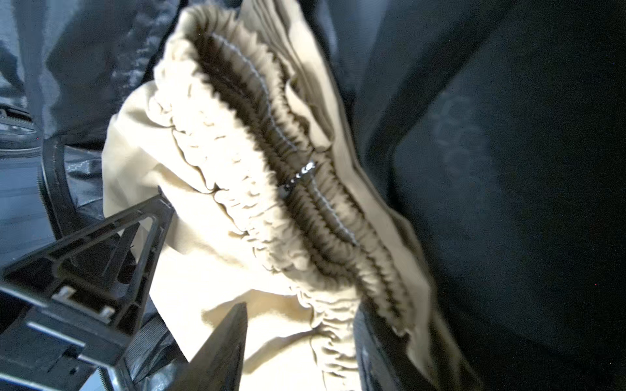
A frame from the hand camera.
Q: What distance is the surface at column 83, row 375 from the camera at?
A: about 4.6 inches
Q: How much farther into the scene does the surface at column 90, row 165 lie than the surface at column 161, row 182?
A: about 3.4 inches
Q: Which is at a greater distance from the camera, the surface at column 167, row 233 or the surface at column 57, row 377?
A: the surface at column 167, row 233
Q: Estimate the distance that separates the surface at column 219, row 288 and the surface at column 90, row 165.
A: about 8.1 inches
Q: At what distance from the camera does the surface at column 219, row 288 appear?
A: about 5.9 inches
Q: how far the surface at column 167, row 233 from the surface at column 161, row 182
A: about 1.7 inches
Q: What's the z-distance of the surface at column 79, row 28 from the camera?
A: about 4.6 inches
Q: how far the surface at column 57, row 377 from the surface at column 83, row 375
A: about 0.4 inches
